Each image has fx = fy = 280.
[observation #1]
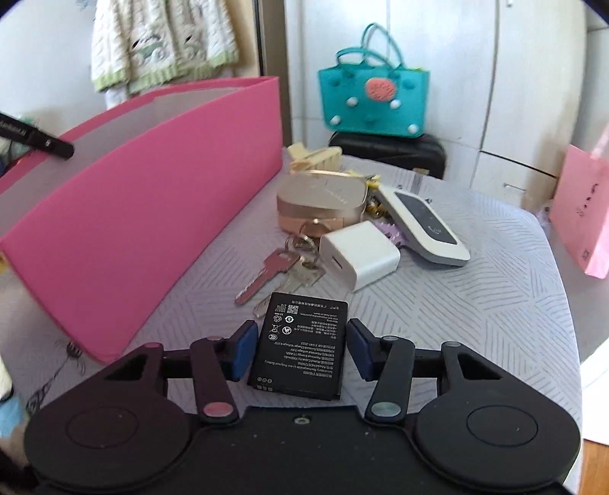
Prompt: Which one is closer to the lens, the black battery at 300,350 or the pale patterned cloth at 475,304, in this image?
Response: black battery

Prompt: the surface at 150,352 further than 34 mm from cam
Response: Yes.

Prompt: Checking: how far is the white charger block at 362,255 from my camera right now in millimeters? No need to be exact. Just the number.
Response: 185

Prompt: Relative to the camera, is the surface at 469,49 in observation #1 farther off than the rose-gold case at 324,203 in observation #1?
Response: Yes.

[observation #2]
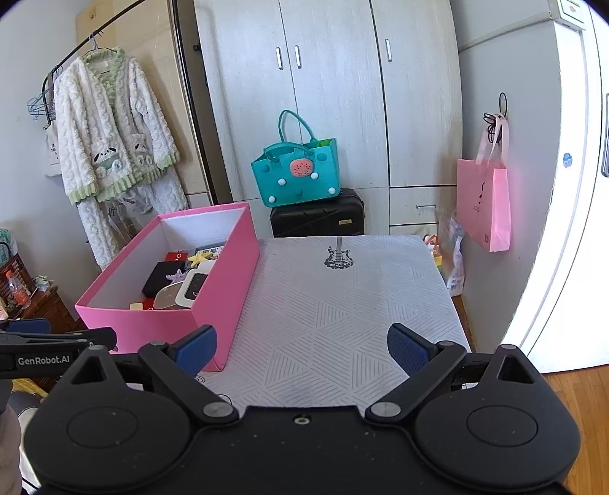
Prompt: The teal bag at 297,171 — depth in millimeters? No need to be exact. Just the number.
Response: 983

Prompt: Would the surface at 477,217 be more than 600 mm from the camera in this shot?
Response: Yes.

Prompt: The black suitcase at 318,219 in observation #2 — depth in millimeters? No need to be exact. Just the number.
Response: 1058

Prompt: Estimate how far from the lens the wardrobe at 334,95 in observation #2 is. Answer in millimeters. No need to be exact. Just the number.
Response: 987

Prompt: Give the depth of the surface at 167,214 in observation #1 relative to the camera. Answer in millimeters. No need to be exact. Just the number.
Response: 169

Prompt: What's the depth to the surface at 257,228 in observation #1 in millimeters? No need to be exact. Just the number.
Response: 244

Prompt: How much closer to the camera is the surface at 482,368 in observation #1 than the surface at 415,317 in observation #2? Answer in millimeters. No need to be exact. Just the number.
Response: 308

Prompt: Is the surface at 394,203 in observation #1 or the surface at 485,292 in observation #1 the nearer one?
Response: surface at 485,292 in observation #1

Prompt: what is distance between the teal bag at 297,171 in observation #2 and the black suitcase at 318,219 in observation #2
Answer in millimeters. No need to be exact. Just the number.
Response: 198

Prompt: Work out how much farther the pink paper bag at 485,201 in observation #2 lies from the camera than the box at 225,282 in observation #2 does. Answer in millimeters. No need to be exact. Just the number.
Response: 390

